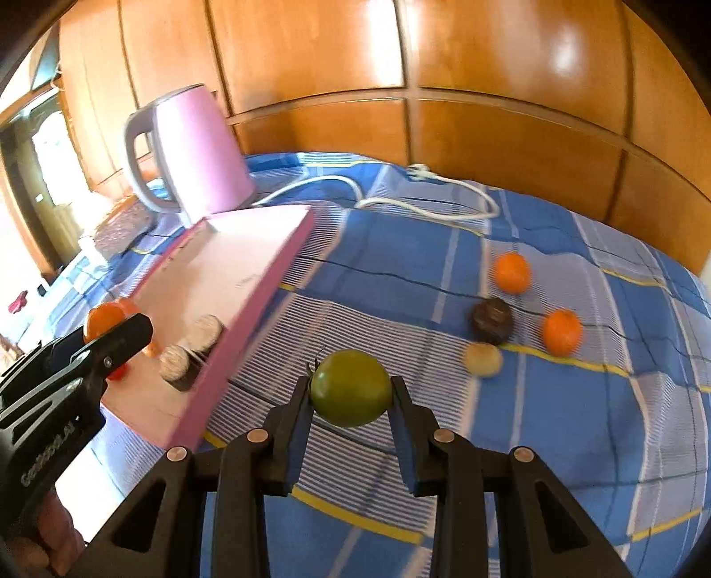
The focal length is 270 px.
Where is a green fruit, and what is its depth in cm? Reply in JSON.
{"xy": [351, 390], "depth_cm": 9.8}
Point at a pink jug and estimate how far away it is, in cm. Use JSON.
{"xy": [203, 171], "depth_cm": 32.0}
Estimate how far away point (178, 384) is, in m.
0.174
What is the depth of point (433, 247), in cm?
27.2
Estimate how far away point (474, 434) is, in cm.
14.8
